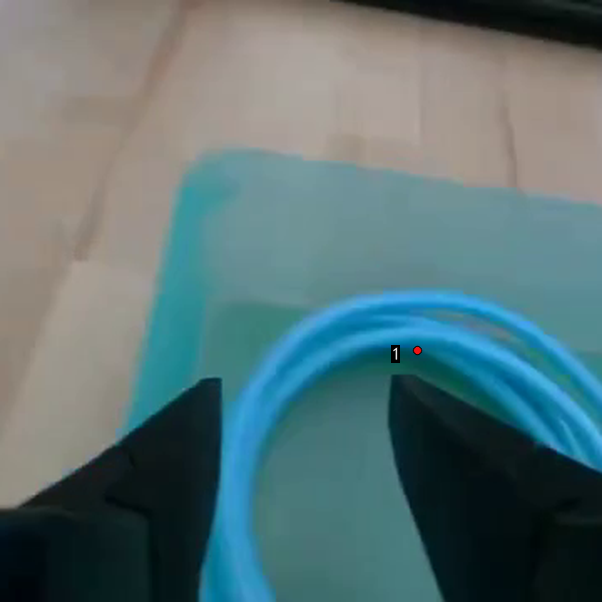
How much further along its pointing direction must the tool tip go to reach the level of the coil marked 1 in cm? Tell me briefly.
7.7 centimeters ahead.
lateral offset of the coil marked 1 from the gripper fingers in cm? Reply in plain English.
4.8 centimeters to the right to line up with the coil marked 1.
